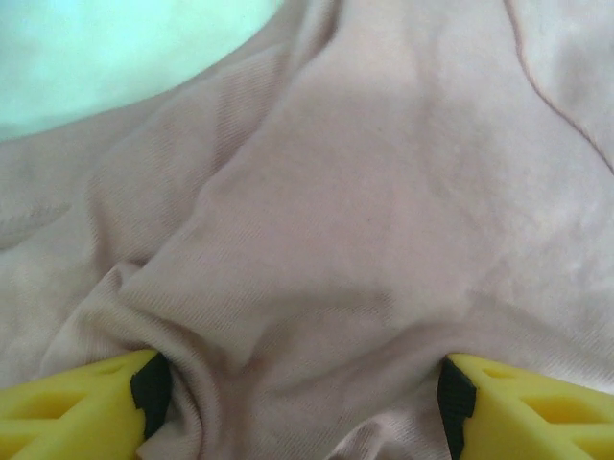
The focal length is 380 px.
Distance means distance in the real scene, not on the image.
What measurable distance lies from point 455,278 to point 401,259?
16mm

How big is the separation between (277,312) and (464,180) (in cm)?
6.3

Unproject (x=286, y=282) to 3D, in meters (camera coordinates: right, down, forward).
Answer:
(-0.004, 0.012, 0.095)

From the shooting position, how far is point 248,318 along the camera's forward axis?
93mm

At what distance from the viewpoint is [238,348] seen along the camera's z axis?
0.305 feet

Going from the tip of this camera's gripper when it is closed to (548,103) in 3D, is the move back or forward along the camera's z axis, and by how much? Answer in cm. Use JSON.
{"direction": "forward", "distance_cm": 2.0}

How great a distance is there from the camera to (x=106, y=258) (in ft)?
0.32

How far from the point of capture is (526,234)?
0.10 m

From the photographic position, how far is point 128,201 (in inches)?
3.87

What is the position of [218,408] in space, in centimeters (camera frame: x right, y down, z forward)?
(-2.1, 4.4, 9.4)

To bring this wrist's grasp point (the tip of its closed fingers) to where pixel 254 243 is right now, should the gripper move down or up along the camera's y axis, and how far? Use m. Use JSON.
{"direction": "up", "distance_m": 0.032}

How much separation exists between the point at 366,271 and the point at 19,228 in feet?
0.29

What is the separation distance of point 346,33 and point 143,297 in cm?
8.9

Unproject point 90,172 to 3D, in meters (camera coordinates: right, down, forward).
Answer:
(-0.055, -0.016, 0.098)

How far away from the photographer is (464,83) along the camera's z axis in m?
0.11

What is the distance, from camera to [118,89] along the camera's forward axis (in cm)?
10.1

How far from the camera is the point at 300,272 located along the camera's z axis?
96mm

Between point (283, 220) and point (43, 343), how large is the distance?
0.07m

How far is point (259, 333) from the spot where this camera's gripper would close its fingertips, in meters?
0.01

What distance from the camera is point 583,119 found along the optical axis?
0.368 ft

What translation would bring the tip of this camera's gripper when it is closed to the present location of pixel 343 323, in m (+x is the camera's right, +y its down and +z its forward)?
(0.010, -0.011, 0.004)

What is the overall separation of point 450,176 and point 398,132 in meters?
0.02
